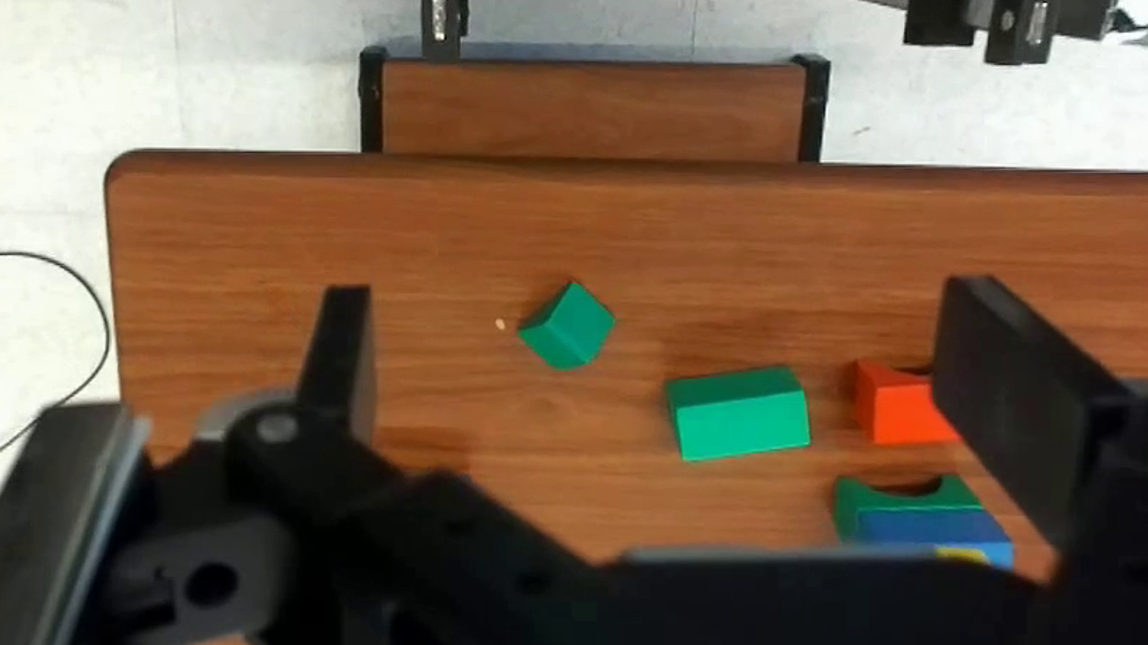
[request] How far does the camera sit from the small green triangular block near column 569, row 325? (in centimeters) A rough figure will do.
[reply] Maybe 49 centimeters.
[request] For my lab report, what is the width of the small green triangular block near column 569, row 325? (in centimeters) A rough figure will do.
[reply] About 4 centimeters across.
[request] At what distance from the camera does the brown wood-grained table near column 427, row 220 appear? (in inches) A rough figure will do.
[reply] The depth is 19 inches.
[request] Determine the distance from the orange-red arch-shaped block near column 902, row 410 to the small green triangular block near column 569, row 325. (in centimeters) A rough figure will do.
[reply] My estimate is 16 centimeters.
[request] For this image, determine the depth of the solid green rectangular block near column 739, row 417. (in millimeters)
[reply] 496 millimeters.
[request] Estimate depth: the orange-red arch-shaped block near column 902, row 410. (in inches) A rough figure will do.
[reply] Depth: 19 inches.
